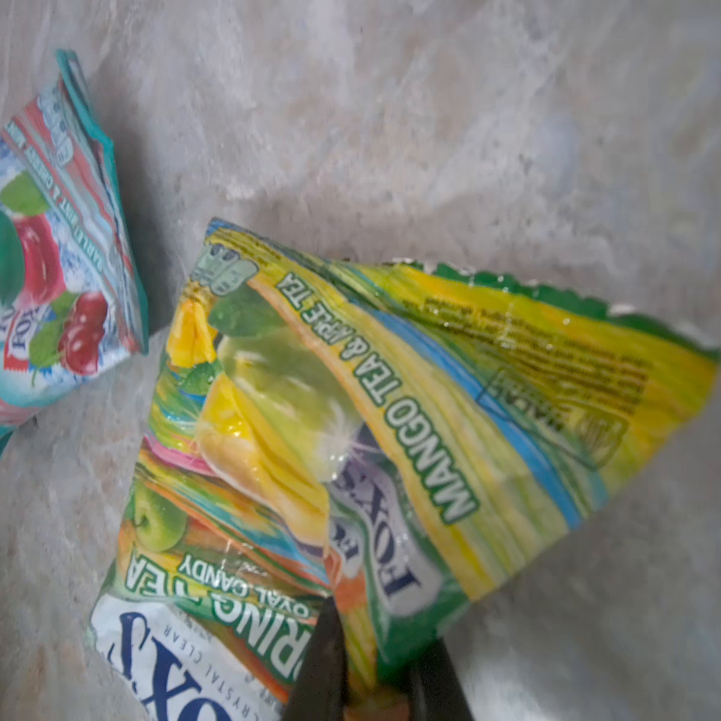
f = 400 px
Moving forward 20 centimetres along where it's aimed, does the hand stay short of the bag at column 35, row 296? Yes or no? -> No
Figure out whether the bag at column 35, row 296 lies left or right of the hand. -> Left, that's it.
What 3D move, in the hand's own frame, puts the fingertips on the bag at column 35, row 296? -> Move 14.6 centimetres left, 4.2 centimetres up and 11.5 centimetres forward.
